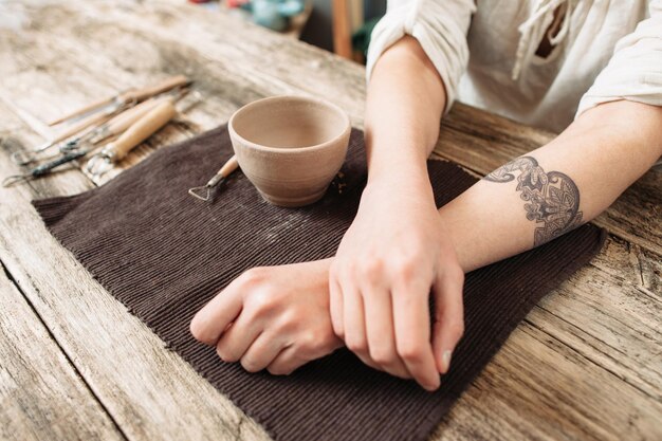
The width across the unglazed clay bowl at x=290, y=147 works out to 105 mm.
